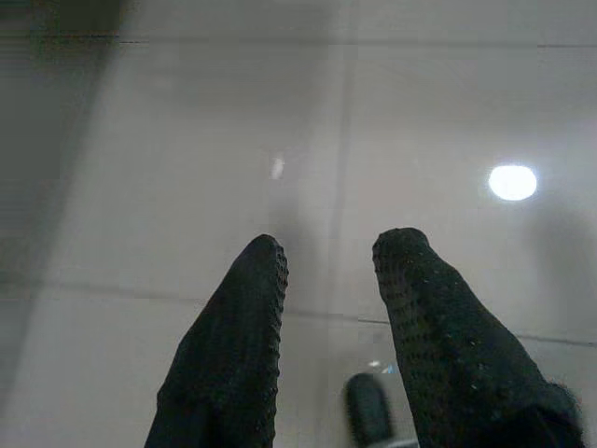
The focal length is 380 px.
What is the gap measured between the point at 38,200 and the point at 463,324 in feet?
3.416

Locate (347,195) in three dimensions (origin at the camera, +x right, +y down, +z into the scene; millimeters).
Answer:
(96, -53, 788)

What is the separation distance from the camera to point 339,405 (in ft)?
2.097

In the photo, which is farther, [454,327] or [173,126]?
[173,126]

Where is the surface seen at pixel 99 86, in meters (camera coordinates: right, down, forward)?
(-0.478, -0.320, 0.911)

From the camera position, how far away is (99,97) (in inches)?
35.66

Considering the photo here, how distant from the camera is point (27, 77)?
3.066 feet

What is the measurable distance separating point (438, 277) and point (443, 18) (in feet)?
3.216

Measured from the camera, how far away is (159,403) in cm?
6.2

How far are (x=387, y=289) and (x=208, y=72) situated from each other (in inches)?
35.66

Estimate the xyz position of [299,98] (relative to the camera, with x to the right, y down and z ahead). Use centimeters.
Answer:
(-0.2, -27.5, 86.2)

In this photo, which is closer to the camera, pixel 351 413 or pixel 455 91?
pixel 351 413

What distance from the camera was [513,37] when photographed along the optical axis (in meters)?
0.861

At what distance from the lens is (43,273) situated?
86.4 cm

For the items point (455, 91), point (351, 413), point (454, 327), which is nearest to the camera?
point (454, 327)

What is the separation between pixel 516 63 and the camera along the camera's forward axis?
85.2 centimetres

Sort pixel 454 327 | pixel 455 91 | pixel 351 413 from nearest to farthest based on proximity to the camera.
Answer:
pixel 454 327, pixel 351 413, pixel 455 91

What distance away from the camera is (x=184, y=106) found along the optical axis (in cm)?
88.0

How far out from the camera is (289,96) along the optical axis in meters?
0.864

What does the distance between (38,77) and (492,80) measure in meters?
1.063

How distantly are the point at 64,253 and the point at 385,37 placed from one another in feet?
2.875

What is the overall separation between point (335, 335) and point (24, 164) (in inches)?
32.09

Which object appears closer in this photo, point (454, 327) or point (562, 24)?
point (454, 327)
